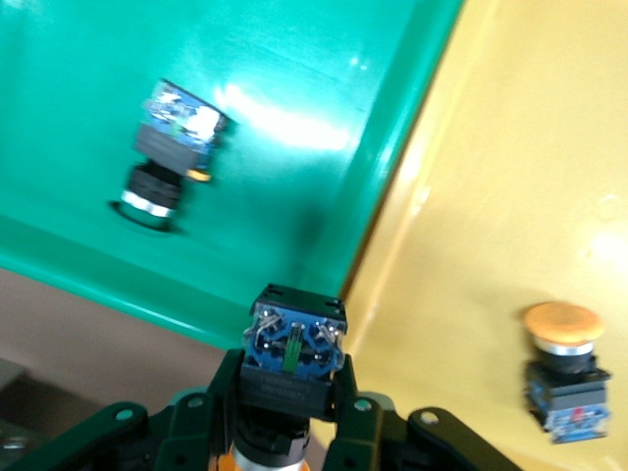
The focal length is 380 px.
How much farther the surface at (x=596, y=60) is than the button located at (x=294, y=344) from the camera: 0.075 meters.
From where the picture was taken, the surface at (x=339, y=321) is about 0.138 meters away.
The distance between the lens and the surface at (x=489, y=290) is 0.239 meters.
